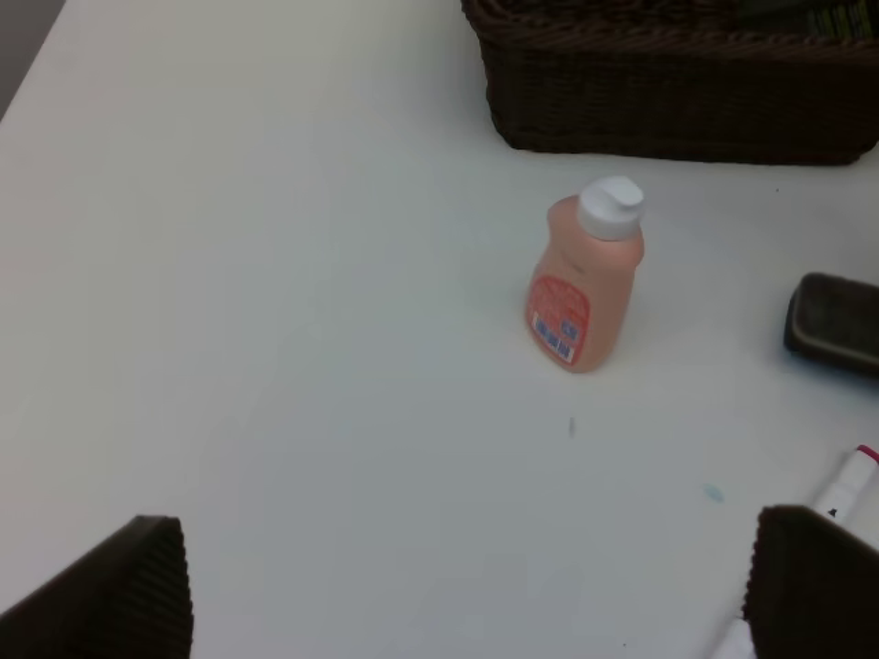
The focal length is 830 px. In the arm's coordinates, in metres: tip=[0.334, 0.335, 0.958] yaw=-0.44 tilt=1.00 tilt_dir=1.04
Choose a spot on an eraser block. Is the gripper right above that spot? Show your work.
Eraser block: pixel (834, 323)
Spot straight below the gripper: below the picture
Offset right in the picture ≈ 0.235 m
Offset up in the picture ≈ 0.210 m
Picture right, in the arm's axes = (cos(yaw), sin(yaw)) = (cos(-0.44), sin(-0.44)) = (0.905, -0.426)
Picture up, in the arm's axes = (-sin(yaw), cos(yaw)) = (0.426, 0.905)
Move = offset right × picture right + offset up × picture up = 0.235 × (0.905, -0.426) + 0.210 × (0.426, 0.905) = (0.302, 0.090) m
New position = tip + move = (0.334, 0.335) + (0.302, 0.090) = (0.636, 0.425) m
Distance to move = √(0.302² + 0.090²) = 0.315 m
Lined up (within 0.02 m)? 0.315 ≥ 0.02, so no
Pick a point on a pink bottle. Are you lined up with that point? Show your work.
Pink bottle: pixel (587, 282)
Spot straight below the gripper: below the picture
Offset right in the picture ≈ 0.084 m
Offset up in the picture ≈ 0.187 m
Picture right, in the arm's axes = (cos(yaw), sin(yaw)) = (cos(-0.44), sin(-0.44)) = (0.905, -0.426)
Picture up, in the arm's axes = (-sin(yaw), cos(yaw)) = (0.426, 0.905)
Move = offset right × picture right + offset up × picture up = 0.084 × (0.905, -0.426) + 0.187 × (0.426, 0.905) = (0.156, 0.133) m
New position = tip + move = (0.334, 0.335) + (0.156, 0.133) = (0.490, 0.468) m
Distance to move = √(0.156² + 0.133²) = 0.205 m
Lined up (within 0.02 m)? 0.205 ≥ 0.02, so no
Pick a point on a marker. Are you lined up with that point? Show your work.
Marker: pixel (841, 483)
Spot straight below the gripper: below the picture
Offset right in the picture ≈ 0.214 m
Offset up in the picture ≈ 0.118 m
Picture right, in the arm's axes = (cos(yaw), sin(yaw)) = (cos(-0.44), sin(-0.44)) = (0.905, -0.426)
Picture up, in the arm's axes = (-sin(yaw), cos(yaw)) = (0.426, 0.905)
Move = offset right × picture right + offset up × picture up = 0.214 × (0.905, -0.426) + 0.118 × (0.426, 0.905) = (0.244, 0.016) m
New position = tip + move = (0.334, 0.335) + (0.244, 0.016) = (0.578, 0.351) m
Distance to move = √(0.244² + 0.016²) = 0.245 m
Lined up (within 0.02 m)? 0.245 ≥ 0.02, so no
